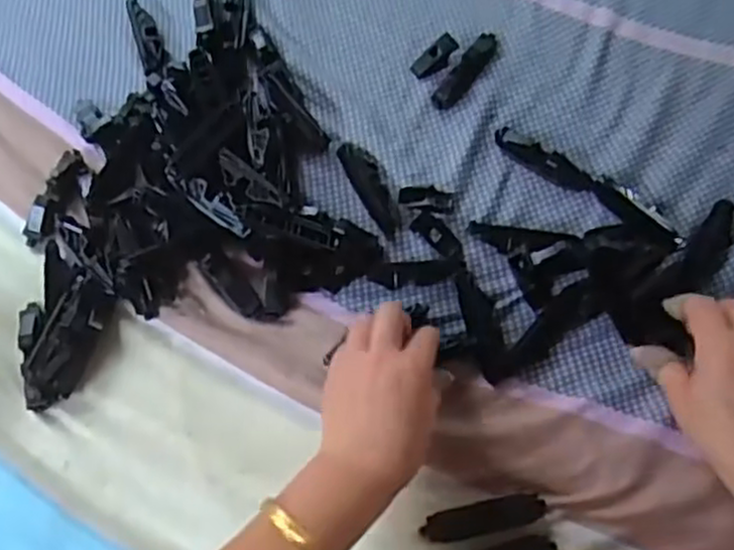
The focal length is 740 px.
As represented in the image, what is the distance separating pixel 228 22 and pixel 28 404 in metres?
0.34

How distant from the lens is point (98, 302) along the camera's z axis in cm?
53.0

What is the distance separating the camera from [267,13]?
2.053 ft

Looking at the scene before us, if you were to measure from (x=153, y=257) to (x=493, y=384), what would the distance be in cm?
25.9

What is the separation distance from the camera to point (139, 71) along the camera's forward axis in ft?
2.02

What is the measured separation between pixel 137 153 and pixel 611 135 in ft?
1.21

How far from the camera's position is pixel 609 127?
0.59 meters

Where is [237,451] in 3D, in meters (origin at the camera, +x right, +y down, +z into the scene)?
(-0.088, 0.121, 0.503)

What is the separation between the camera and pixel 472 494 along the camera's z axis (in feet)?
1.61

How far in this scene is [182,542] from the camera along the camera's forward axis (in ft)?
1.58

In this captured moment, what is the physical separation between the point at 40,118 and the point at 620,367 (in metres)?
0.49

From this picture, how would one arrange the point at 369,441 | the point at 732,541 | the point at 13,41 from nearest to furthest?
the point at 369,441
the point at 732,541
the point at 13,41

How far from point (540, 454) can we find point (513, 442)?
0.063 feet

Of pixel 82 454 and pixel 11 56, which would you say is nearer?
pixel 82 454

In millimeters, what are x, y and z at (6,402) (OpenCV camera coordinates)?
(-259, 92, 527)

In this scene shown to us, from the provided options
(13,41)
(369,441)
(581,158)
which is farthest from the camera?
(13,41)

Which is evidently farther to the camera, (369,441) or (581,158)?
(581,158)

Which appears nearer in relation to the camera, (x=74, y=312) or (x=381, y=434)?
(x=381, y=434)

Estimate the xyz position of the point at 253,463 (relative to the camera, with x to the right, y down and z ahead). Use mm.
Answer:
(-77, 128, 499)

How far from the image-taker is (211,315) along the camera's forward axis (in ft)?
1.77

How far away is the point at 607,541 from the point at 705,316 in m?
0.16

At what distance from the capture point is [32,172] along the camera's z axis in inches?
23.06

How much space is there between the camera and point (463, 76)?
0.59 m
